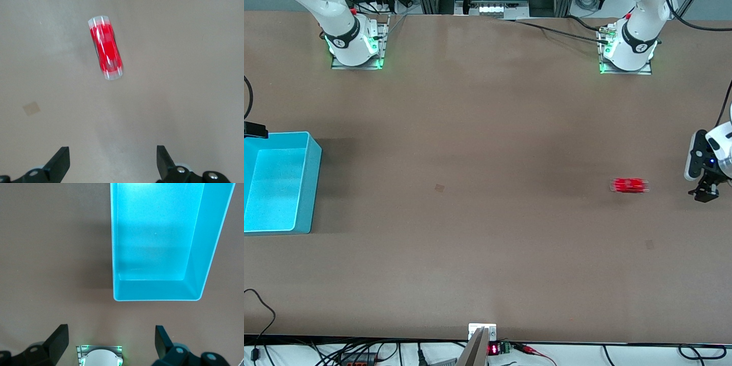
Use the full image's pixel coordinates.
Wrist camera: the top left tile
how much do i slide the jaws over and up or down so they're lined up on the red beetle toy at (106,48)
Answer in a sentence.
Getting the TCP in line with the red beetle toy at (106,48) takes 2.3 centimetres left and 14.0 centimetres up.
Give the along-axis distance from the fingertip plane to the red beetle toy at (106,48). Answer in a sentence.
To be level with the red beetle toy at (106,48), the gripper must still advance 14.1 centimetres.
